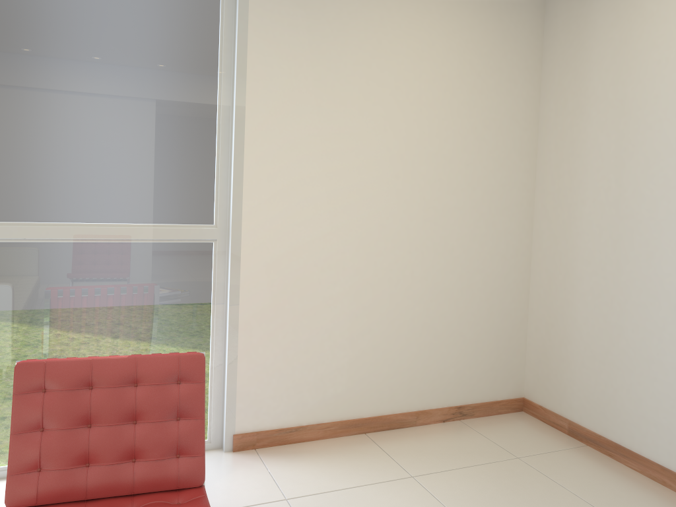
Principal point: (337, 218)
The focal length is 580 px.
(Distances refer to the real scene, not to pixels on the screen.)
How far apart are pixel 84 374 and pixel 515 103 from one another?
10.1 ft

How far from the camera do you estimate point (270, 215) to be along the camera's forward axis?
331cm

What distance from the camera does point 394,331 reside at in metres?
3.67

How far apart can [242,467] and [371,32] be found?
8.43ft

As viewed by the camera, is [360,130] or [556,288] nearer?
[360,130]

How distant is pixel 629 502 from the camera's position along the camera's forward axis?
2.92 metres

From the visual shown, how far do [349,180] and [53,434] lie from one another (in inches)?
79.5

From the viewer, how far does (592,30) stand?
361cm

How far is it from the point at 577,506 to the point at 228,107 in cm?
272

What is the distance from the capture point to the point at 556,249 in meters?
3.85

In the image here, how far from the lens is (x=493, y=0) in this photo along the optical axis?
3814 mm

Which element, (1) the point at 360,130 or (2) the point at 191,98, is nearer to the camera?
(2) the point at 191,98

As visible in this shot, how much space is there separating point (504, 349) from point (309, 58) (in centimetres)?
234

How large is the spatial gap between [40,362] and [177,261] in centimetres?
107

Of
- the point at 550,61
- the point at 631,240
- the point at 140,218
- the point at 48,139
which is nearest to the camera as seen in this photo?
the point at 48,139

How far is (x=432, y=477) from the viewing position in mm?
3089

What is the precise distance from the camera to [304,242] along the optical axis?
3397mm

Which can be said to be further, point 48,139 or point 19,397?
point 48,139

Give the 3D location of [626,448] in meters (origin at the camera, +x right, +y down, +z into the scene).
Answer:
(1.64, 1.30, 3.32)

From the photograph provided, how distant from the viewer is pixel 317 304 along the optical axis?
345 centimetres

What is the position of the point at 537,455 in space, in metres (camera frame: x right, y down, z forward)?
(1.16, 1.38, 3.41)

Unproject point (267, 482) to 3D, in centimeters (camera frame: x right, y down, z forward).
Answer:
(-36, 134, 296)

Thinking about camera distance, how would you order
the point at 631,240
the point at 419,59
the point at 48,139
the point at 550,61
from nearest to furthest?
the point at 48,139, the point at 631,240, the point at 419,59, the point at 550,61
